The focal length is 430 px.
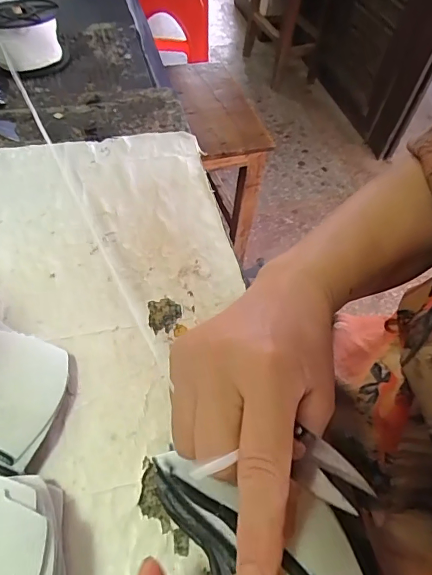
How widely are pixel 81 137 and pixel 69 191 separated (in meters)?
0.086

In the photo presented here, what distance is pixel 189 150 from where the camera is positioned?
443 mm

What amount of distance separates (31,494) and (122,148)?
0.326m

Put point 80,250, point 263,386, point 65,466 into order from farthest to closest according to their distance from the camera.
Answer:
point 80,250, point 65,466, point 263,386

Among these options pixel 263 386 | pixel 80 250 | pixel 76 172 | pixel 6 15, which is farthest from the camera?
pixel 6 15

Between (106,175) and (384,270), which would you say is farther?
(106,175)

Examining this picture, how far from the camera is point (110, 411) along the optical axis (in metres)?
0.285

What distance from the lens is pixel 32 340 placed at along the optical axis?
0.959ft

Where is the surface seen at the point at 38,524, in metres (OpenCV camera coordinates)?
(-0.083, 0.111, 0.209)

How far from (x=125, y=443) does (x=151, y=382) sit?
4.1 cm

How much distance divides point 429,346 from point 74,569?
0.231 meters

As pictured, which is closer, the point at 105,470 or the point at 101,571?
the point at 101,571

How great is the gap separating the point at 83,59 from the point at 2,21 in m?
0.101

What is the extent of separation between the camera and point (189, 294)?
1.120 ft

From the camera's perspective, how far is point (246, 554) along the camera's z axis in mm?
180

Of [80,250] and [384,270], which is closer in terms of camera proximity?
[384,270]

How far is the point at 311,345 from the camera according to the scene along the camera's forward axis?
8.59 inches

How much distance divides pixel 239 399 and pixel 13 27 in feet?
1.610

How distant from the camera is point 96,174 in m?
0.408

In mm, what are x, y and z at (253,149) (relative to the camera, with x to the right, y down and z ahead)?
(75, -275, 849)

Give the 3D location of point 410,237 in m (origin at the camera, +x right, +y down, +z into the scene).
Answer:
(0.138, -0.036, 0.309)

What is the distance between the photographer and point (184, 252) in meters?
0.365

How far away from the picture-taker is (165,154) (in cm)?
43.3
